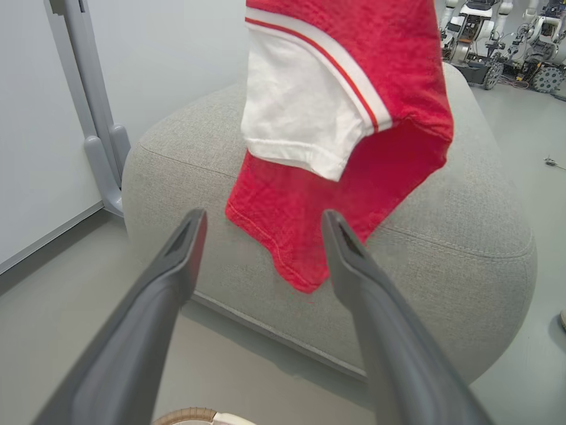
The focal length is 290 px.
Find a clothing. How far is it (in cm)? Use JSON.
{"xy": [346, 126], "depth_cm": 23.0}
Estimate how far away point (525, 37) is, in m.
1.886
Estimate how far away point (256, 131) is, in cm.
26.9
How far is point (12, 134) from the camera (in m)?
0.474
